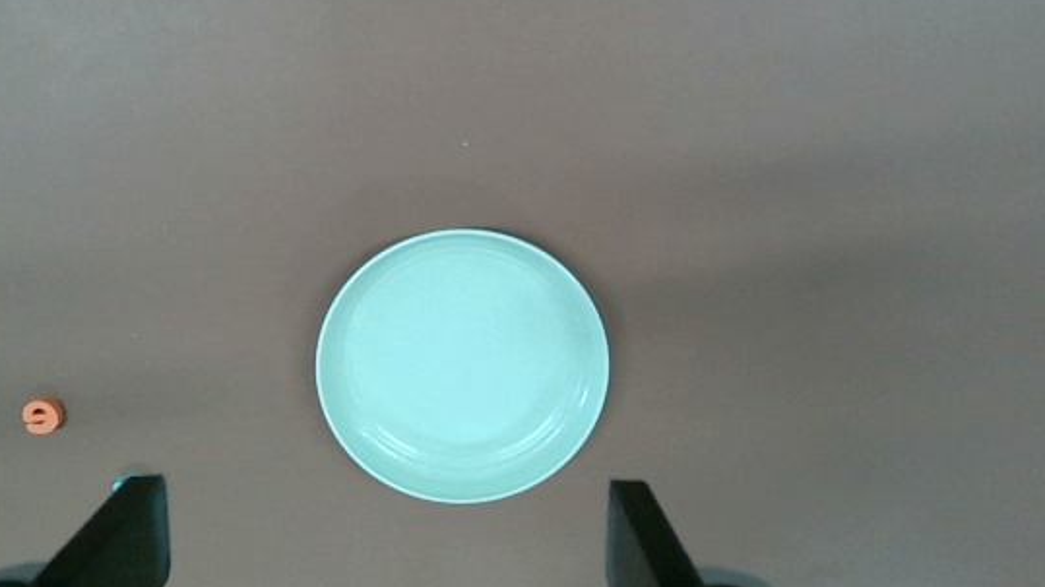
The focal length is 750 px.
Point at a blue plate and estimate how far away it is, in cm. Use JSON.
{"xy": [464, 345], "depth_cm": 52.5}
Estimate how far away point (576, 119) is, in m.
0.49
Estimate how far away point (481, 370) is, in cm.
52.9
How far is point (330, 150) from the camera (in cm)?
50.0
